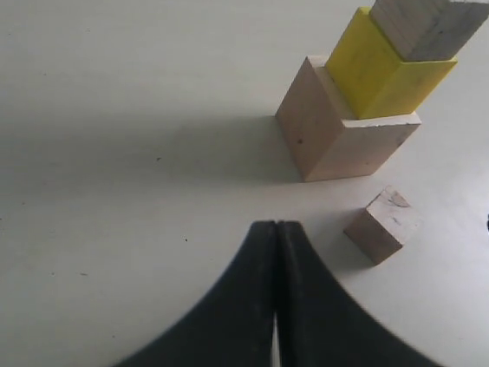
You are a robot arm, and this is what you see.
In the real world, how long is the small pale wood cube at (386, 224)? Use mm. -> 54mm.
